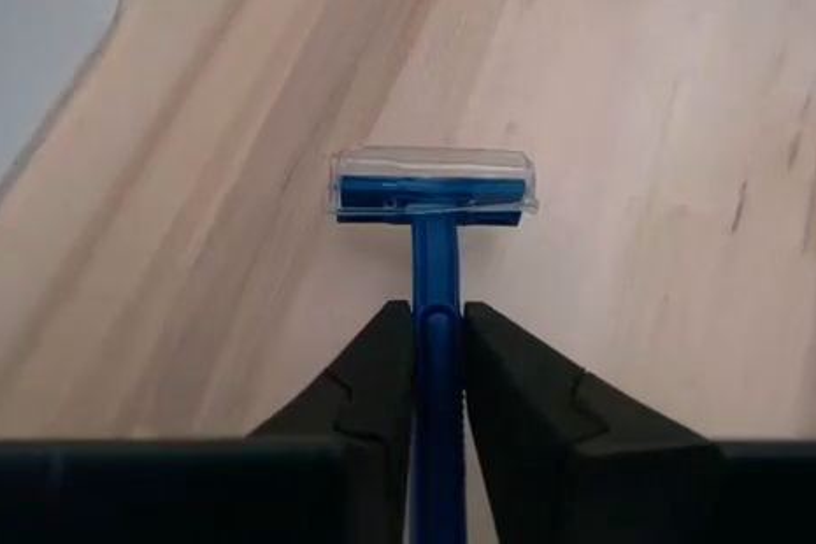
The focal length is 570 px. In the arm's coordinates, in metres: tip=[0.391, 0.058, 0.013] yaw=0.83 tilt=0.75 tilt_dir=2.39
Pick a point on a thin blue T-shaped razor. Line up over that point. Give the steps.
Thin blue T-shaped razor: at (436, 190)
Going straight down, the gripper lands at: (439, 332)
Gap right in the image ≈ 0.000 m
Gap up in the image ≈ 0.025 m
Image right, in the arm's axes = (cos(yaw), sin(yaw)) = (cos(0.83), sin(0.83)) = (0.675, 0.738)
Image up, in the arm's axes = (-sin(yaw), cos(yaw)) = (-0.738, 0.675)
Move = gap right · image right + gap up · image up = 0.000 · (0.675, 0.738) + 0.025 · (-0.738, 0.675) = (-0.018, 0.017) m
New position = tip + move = (0.391, 0.058) + (-0.018, 0.017) = (0.373, 0.075) m
Distance to move = √((-0.018)² + 0.017²) = 0.025 m
Already lined up (within 0.02 m)? 0.025 ≥ 0.02, so no
